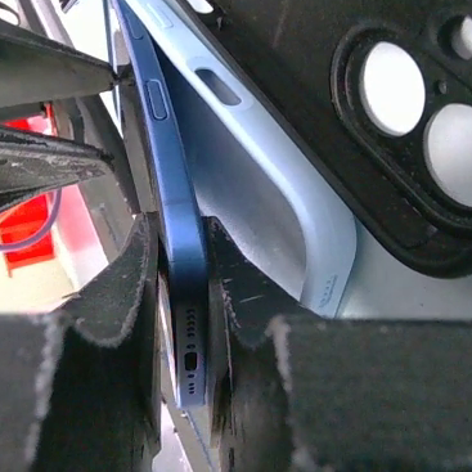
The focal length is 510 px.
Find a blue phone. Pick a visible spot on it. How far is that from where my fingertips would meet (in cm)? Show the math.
Where the fingertips would meet: at (186, 223), depth ≈ 14.9 cm
Blue phone: at (183, 295), depth ≈ 9.9 cm
Ahead = object depth − fingertip depth = 9.9 − 14.9 = -5.0 cm
Right of the fingertips ≈ 0.0 cm
Down from the fingertips ≈ 0.8 cm
Total distance = √(ahead² + right² + down²) = √((-5.0)² + 0.0² + 0.8²) = 5.1 cm
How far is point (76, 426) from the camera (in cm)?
4.5
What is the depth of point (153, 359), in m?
0.09
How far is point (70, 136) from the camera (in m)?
0.41
